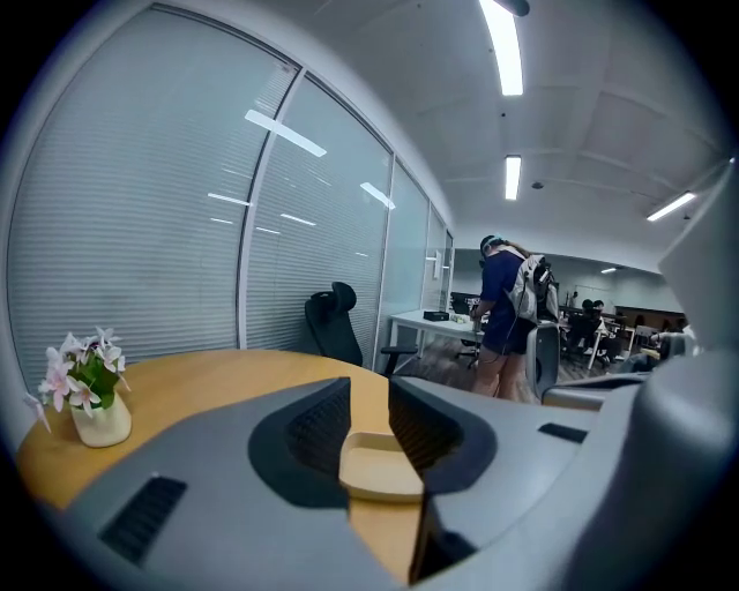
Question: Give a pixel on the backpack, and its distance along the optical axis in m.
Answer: 529,291, 0.80 metres

